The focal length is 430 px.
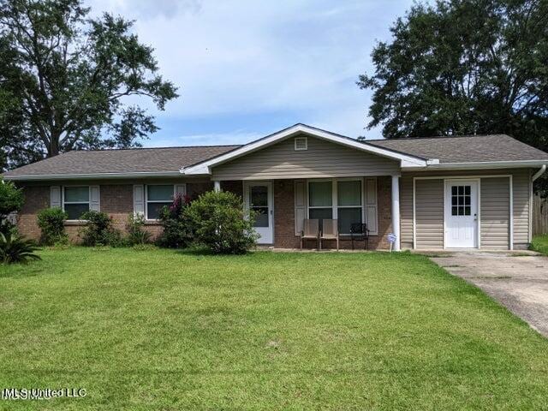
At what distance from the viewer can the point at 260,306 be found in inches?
236

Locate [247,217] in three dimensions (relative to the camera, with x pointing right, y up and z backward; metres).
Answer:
(-0.73, -0.35, -12.09)

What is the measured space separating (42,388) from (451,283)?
20.7 feet

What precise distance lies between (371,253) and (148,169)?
307 inches

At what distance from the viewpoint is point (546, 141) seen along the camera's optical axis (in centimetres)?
2339

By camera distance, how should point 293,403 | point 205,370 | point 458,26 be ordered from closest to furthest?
point 293,403, point 205,370, point 458,26

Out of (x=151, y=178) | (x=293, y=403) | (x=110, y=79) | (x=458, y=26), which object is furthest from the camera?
(x=110, y=79)

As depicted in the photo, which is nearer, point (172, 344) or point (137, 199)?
point (172, 344)

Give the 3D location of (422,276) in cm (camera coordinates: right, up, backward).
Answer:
(278, -134, -814)

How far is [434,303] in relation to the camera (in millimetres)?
6066

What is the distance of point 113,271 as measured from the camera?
29.7 feet

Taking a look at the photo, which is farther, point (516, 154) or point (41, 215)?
point (41, 215)

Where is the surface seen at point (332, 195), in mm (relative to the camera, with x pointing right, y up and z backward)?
(1818, 305, -13461)

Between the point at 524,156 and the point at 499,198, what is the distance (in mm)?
1312

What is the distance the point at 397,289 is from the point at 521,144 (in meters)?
9.45

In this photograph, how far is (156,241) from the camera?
14.3 m

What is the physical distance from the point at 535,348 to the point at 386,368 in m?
1.66

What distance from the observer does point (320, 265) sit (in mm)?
9711

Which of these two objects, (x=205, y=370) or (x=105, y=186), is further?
(x=105, y=186)

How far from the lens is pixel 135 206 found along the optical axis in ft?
48.8

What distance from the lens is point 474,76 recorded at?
25.4 meters

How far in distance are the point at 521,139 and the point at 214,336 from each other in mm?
24446

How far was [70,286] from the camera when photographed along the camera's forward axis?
748 centimetres
